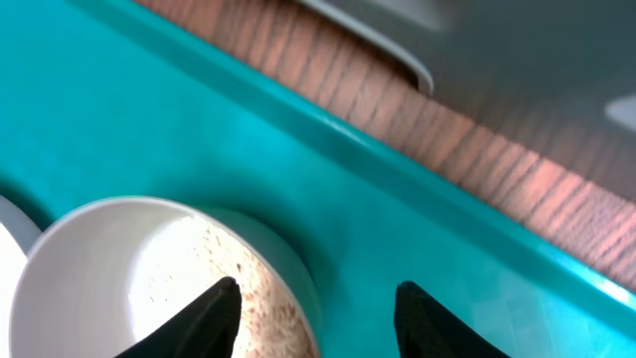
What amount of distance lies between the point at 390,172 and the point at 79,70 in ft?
0.520

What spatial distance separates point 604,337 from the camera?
116 mm

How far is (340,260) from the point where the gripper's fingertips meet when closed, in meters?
0.042

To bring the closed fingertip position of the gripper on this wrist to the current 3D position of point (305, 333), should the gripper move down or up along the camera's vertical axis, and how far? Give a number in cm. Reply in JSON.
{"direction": "down", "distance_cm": 2.5}

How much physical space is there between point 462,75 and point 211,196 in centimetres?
11.3

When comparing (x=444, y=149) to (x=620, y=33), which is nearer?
(x=620, y=33)

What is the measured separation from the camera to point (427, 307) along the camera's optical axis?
0.074 metres

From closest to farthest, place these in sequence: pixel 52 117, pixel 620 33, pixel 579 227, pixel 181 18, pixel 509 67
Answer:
1. pixel 620 33
2. pixel 509 67
3. pixel 579 227
4. pixel 181 18
5. pixel 52 117

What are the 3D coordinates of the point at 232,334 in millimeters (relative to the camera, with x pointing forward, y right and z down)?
(88, -24, 42)

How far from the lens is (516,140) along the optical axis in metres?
0.116

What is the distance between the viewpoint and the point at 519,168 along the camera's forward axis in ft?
0.389

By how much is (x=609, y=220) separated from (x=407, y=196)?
7.0 cm

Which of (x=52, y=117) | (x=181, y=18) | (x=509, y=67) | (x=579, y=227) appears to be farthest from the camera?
(x=52, y=117)

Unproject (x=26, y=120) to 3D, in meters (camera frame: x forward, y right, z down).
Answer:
(0.169, -0.155, -0.031)

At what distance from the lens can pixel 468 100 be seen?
0.103 meters

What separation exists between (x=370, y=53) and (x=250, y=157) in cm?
6.6

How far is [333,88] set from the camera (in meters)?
0.131

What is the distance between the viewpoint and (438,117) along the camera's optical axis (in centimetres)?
12.4

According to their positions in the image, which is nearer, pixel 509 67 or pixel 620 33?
pixel 620 33

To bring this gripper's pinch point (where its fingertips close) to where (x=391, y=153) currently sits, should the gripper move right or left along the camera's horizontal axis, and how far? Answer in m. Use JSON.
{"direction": "right", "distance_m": 0.027}

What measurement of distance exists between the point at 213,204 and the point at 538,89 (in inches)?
5.02

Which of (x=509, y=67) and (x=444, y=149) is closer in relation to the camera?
(x=509, y=67)

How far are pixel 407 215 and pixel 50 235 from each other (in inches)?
5.01

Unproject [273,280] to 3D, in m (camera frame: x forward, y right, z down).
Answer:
(0.129, -0.018, 0.040)

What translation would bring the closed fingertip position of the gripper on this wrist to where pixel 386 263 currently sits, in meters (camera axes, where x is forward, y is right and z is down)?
(0.037, 0.028, 0.000)

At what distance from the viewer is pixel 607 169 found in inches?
3.75

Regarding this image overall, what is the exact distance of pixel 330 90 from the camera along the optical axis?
0.430 ft
